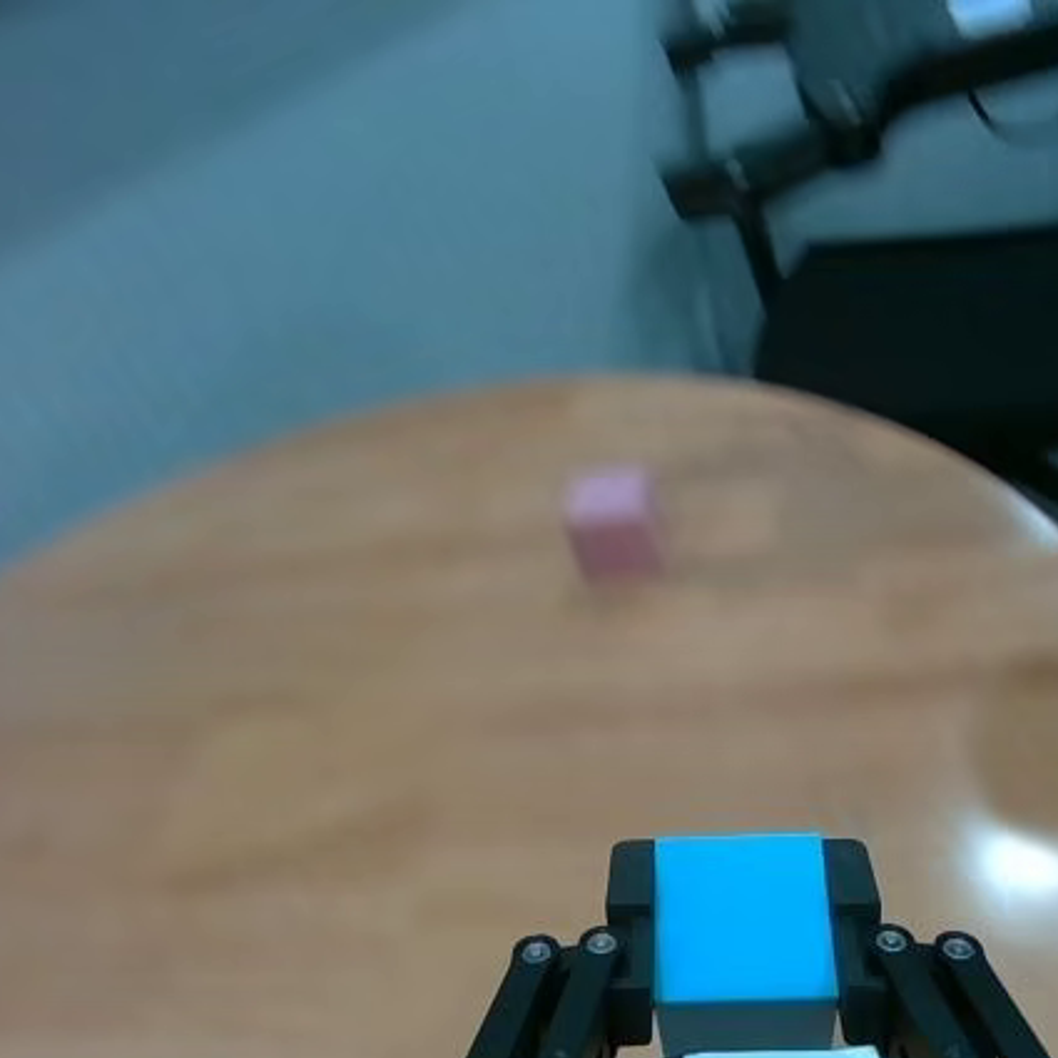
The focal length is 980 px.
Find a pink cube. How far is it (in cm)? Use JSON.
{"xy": [616, 533], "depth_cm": 37.0}
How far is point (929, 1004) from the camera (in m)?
0.13
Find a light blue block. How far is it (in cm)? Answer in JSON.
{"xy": [748, 982], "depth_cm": 14.3}
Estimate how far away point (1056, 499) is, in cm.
139.3
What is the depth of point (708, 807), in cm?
29.5
